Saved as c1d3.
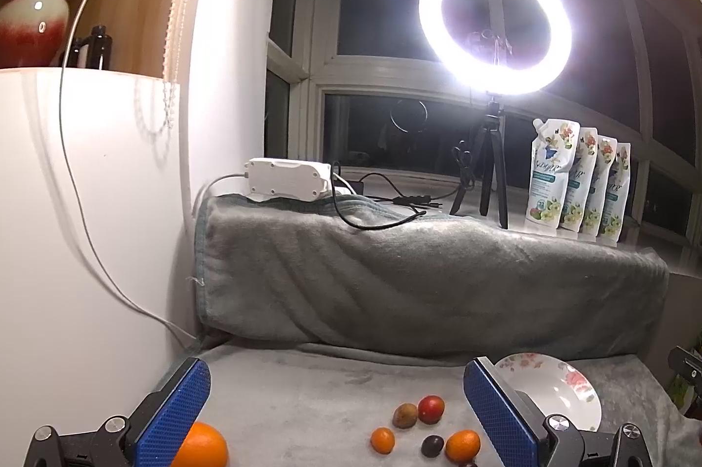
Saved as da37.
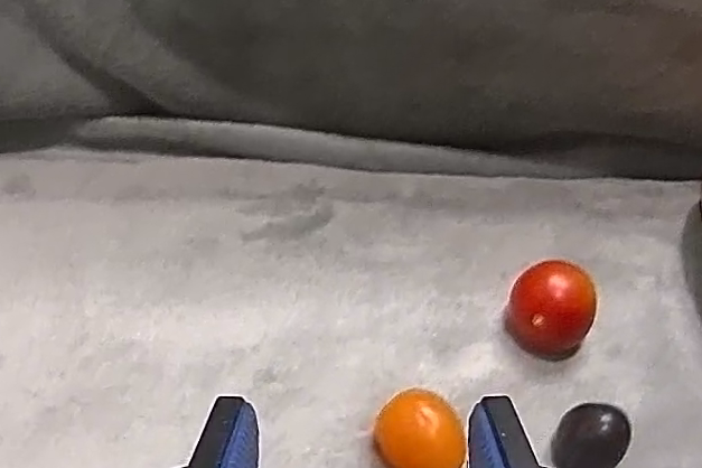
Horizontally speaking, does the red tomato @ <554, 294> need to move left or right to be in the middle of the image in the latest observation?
Left
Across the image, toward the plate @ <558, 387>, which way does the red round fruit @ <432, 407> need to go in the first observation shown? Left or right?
Right
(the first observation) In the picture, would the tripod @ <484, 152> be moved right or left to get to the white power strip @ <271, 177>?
Left
